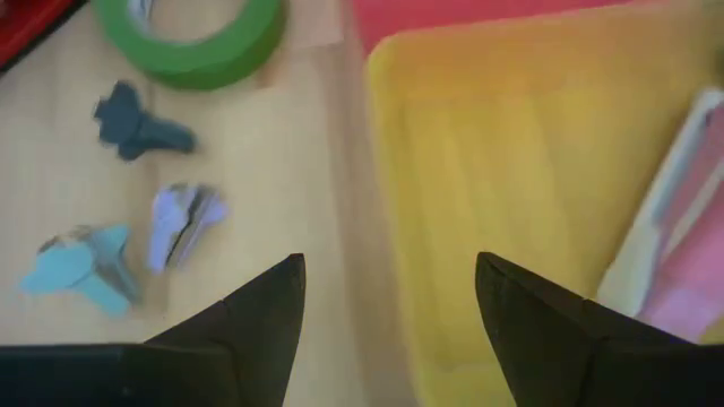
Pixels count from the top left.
Input: If the purple staple remover were pushed sideways toward the image's nearest edge, would it go right or left?
Output: left
Input: Counting pixel columns from the left edge, does the purple staple remover come before the middle column?
Output: yes
Input: After rotating the image 180 degrees, would the purple staple remover be shown higher than the green tape roll?
Output: yes
